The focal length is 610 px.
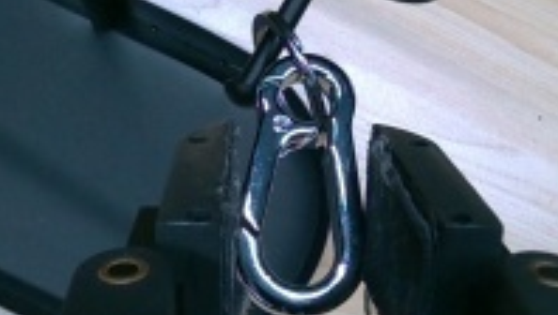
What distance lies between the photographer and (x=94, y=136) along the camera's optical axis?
12.04 inches

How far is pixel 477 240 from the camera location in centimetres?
7.5

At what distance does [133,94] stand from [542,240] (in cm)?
22.8

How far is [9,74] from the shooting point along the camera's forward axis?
0.306 metres

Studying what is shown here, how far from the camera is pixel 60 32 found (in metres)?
0.311

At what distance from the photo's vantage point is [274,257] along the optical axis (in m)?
0.309

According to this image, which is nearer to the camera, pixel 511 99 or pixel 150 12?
pixel 150 12

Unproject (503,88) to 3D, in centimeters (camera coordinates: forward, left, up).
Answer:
(34.0, -12.2, 3.8)

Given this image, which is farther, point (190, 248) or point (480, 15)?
point (480, 15)

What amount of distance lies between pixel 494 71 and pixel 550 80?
0.106ft

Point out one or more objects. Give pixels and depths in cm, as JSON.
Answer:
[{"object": "silver clip", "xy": [302, 203], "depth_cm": 31.4}]

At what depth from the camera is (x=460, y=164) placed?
0.330 m

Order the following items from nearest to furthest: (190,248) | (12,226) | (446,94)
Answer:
(190,248) < (12,226) < (446,94)

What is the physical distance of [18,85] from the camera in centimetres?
30.5

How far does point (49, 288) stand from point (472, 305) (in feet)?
0.844

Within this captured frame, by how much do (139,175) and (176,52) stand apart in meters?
0.067

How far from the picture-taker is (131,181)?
0.305 m

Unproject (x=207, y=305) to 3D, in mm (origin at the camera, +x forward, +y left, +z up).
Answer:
(79, 9, -19)
